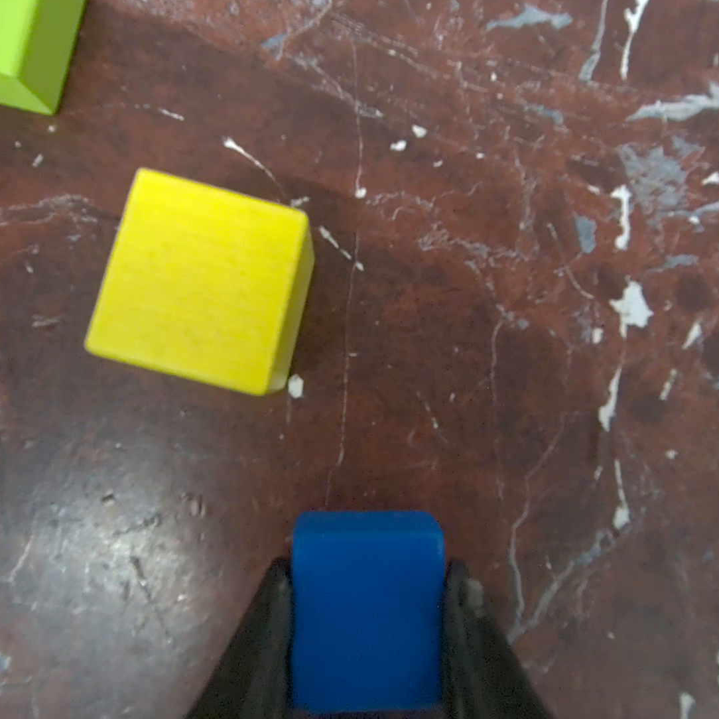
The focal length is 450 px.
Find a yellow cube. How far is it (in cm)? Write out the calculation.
Pixel: (203, 292)
Opposite edges: (182, 376), (228, 191)
Size in the image = sqrt((228 - 182)^2 + (376 - 191)^2) = 191 px
Actual size ≈ 3.0 cm
Distance = focal length * actual size / size in the image = 450 * 3.0 / 191 = 7.1 cm
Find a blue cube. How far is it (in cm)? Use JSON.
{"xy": [367, 560], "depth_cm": 8.7}
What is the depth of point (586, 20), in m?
0.116
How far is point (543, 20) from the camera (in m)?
0.115
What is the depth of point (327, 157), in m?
0.108
